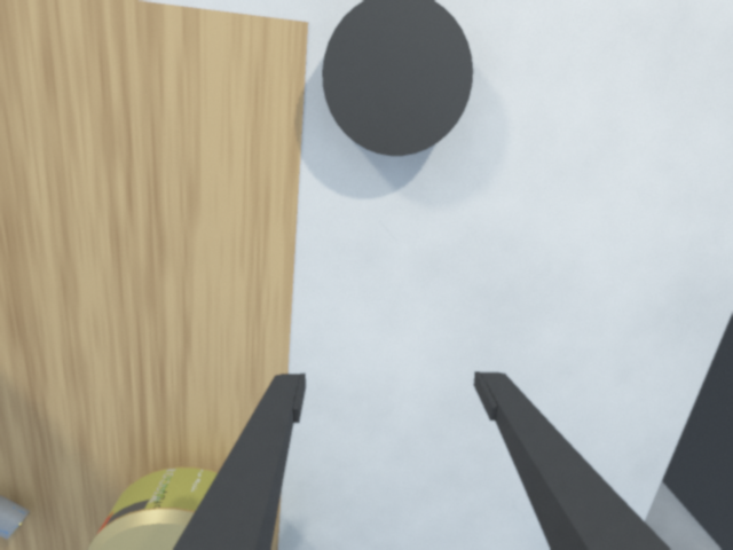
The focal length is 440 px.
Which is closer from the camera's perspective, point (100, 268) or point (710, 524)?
point (100, 268)

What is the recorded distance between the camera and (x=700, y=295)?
21.4 cm

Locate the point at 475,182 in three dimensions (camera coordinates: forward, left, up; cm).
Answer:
(19.3, -4.8, 4.0)

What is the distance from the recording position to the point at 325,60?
0.16 meters

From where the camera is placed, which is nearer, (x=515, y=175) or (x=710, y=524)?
(x=515, y=175)

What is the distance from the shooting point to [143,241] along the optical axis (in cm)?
19.6

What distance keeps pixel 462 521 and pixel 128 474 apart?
0.609 ft

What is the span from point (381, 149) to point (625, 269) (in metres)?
0.13

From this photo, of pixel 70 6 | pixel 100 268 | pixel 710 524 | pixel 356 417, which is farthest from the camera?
pixel 710 524

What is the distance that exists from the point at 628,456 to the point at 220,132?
0.27m

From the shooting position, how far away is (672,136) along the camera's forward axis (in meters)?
0.19

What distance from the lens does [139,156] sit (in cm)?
18.4

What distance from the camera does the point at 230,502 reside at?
0.07 m

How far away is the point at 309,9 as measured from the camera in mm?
170

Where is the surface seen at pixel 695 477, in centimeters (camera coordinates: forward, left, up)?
(128.9, -95.7, -58.8)

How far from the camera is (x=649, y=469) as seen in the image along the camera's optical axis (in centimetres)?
24.7

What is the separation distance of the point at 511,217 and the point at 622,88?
6.7 cm
